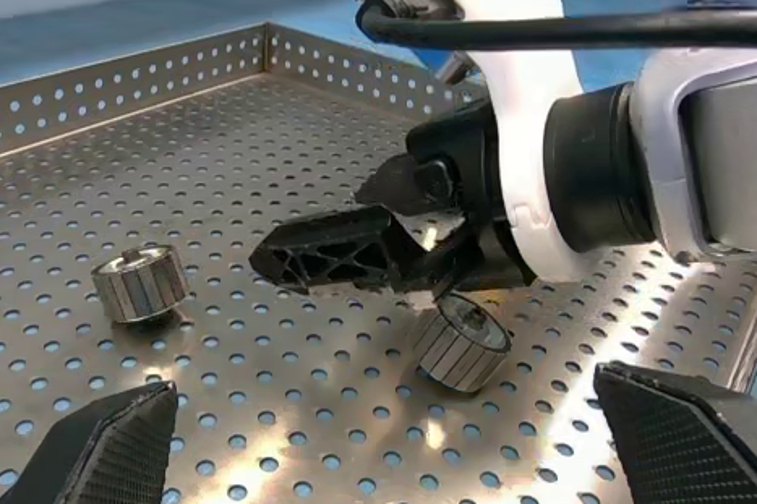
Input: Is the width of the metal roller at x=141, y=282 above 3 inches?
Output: No
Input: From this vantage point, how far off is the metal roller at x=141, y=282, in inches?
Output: 10.0 inches
